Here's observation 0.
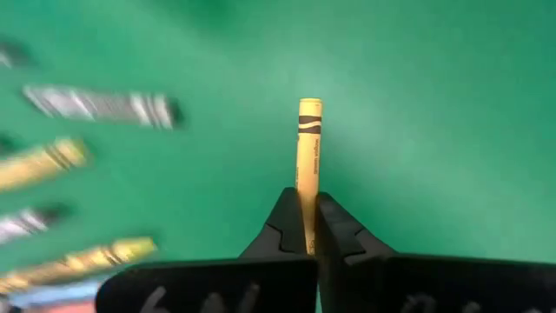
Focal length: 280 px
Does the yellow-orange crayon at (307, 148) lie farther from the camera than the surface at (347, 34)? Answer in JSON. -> {"answer": false}
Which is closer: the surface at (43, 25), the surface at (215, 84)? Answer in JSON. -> {"answer": "surface at (215, 84)"}
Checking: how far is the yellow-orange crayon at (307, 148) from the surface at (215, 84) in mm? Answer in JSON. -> {"answer_mm": 72}
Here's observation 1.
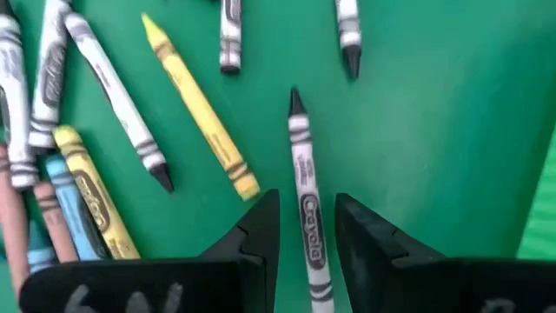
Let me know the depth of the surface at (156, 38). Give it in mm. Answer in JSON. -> {"answer_mm": 121}
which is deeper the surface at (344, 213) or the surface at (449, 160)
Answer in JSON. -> {"answer": "surface at (449, 160)"}
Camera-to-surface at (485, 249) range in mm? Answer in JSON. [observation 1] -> {"answer_mm": 111}
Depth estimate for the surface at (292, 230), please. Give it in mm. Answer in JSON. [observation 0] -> {"answer_mm": 73}
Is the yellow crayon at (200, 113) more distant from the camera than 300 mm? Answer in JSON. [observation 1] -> {"answer": false}
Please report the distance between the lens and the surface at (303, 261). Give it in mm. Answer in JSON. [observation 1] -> {"answer_mm": 114}
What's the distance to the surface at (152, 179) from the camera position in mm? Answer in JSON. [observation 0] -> {"answer_mm": 149}
